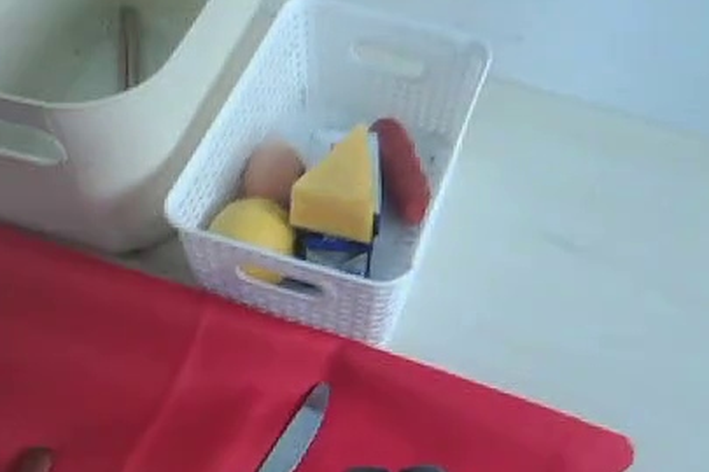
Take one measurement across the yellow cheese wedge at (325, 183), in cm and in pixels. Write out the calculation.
Physical size: about 4.9 cm
Endpoints: (296, 183), (379, 183)
Apparent size = 379 - 296 = 83 px
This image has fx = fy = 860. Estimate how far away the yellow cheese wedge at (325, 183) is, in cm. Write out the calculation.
Distance = focal length * physical size / apparent size = 860 * 4.9 / 83 = 50.8 cm
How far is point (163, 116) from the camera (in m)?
0.50
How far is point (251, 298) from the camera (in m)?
0.53
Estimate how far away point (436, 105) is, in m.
0.63
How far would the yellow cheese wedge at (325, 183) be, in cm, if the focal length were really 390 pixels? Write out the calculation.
Distance = focal length * physical size / apparent size = 390 * 4.9 / 83 = 23.0 cm
